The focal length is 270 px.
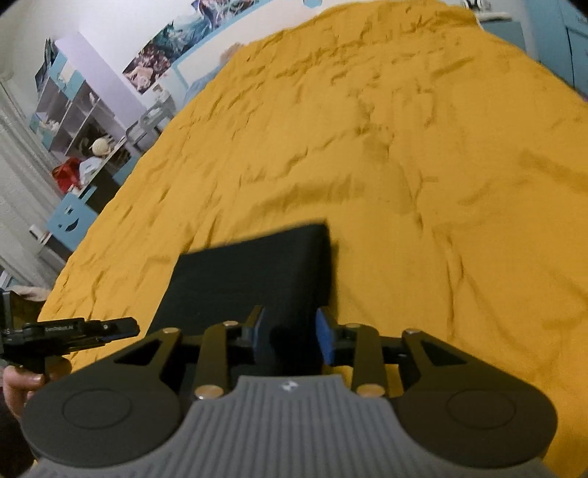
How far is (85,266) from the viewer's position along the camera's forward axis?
2.261ft

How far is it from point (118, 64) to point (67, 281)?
75.92 inches

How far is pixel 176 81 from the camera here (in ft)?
5.272

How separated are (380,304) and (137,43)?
7.611 ft

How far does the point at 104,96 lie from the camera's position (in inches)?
61.80

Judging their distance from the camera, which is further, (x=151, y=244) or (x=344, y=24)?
(x=344, y=24)

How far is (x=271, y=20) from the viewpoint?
1.181 meters

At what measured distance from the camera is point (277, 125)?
558mm

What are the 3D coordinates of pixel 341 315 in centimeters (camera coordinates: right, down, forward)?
(3.3, 5.0, 19.6)

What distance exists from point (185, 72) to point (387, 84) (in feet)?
5.712

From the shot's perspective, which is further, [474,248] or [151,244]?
[151,244]

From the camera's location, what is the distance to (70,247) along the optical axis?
1721 mm

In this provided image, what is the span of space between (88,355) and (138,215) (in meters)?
0.447

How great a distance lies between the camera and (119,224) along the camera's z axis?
0.748 metres

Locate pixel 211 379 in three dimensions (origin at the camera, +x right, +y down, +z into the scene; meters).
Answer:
(-0.022, 0.034, 0.063)

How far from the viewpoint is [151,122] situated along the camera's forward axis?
63.85 inches

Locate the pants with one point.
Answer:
(254, 272)

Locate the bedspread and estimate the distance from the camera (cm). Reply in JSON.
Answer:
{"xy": [404, 147], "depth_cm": 29.1}

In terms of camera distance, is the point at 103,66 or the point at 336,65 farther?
the point at 103,66
